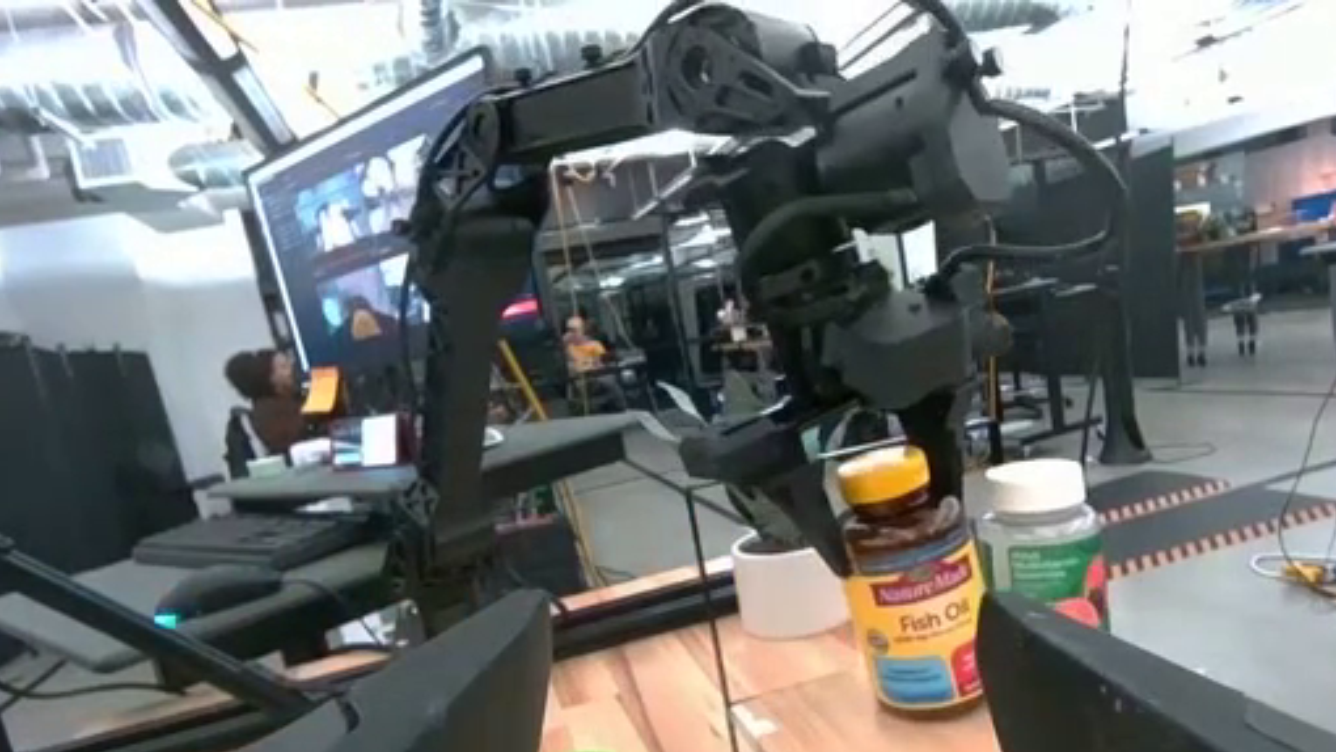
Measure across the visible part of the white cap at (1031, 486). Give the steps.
Actual size ≈ 4.8 cm
Edge pixels: (994, 486), (1083, 486)
Size in the image = 1083 - 994 = 89 px
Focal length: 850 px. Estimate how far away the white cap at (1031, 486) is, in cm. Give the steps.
Distance from the camera = focal length × actual size / size in the image = 850 × 4.8 / 89 = 45.8 cm
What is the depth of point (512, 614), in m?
0.10
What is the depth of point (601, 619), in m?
0.80
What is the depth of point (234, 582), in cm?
89.6
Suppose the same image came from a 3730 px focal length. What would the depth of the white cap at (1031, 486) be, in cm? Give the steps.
Distance from the camera = focal length × actual size / size in the image = 3730 × 4.8 / 89 = 201.2 cm
